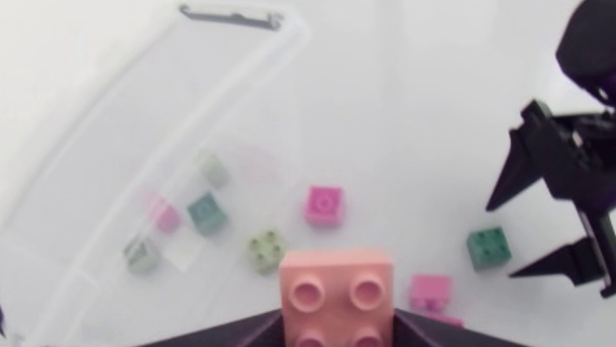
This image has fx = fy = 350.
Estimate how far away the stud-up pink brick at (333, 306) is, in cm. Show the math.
Actual size ≈ 2.9 cm
Edge pixels: (281, 308), (391, 305)
Size in pixels = √((391 - 281)² + (308 - 305)²) = 110 px
Depth = focal length × actual size / size in pixels = 350 × 2.9 / 110 = 9.2 cm
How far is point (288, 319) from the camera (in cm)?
9.2
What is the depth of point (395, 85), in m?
0.401
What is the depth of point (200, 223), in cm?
31.9
